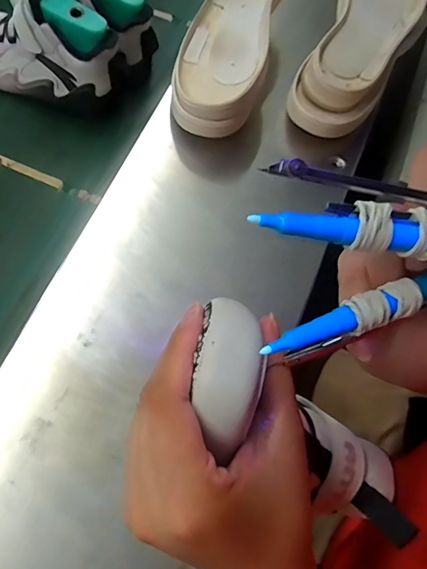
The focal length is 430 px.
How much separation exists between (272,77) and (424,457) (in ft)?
1.477

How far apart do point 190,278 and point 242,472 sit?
0.892 ft

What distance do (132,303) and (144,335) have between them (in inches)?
1.35

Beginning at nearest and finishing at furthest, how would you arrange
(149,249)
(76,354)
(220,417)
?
(220,417) < (76,354) < (149,249)

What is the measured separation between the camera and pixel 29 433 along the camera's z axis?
354 mm

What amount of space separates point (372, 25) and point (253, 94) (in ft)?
0.554

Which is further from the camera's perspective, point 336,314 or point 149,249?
point 149,249

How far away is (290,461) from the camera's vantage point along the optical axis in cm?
19.0

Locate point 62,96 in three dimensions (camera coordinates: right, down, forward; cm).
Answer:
(-18.2, -22.4, 48.5)

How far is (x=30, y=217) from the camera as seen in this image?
0.454m

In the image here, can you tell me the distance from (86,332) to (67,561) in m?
0.188

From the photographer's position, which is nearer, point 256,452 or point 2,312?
point 256,452

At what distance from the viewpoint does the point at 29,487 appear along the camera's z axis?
1.113ft

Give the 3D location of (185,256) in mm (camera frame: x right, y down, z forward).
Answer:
(-32, -28, 439)

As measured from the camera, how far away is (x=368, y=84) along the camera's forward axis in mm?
490

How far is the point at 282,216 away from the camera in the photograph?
0.153 m

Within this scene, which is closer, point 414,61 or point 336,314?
point 336,314

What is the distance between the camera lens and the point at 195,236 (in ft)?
1.472

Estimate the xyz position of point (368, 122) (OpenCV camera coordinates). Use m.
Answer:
(0.171, -0.187, 0.533)

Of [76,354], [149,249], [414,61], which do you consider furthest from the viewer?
[414,61]

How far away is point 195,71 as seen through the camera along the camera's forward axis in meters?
0.472

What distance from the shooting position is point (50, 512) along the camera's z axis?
336mm

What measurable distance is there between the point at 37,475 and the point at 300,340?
0.287 m
